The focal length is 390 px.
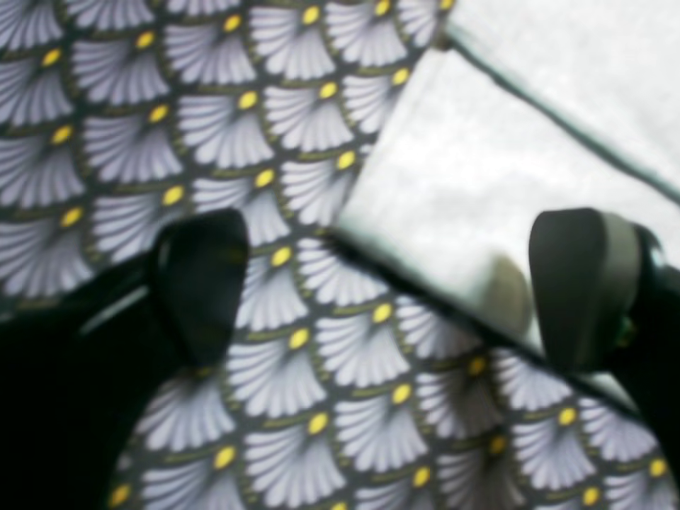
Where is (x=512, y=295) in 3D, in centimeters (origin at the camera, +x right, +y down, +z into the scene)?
(6.3, 1.5, 13.3)

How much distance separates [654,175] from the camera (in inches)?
5.86

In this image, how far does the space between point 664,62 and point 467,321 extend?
15.7cm

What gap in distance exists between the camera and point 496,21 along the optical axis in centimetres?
16.0

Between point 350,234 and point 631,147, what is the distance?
12.9 cm

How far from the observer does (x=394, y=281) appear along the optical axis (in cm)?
13.7

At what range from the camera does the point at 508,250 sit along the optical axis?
5.41 inches

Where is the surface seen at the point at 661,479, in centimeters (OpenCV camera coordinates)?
(11.5, 8.1, 12.2)

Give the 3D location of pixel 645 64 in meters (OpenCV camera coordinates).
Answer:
(0.140, -0.088, 0.160)

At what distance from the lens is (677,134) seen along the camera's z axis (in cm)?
15.3

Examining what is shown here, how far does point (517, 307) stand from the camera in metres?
0.132

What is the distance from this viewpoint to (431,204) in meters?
0.141

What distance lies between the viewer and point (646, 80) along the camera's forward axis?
6.22 inches

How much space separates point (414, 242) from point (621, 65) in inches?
5.19

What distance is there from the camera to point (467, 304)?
0.132 meters

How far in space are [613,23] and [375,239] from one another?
15.6cm
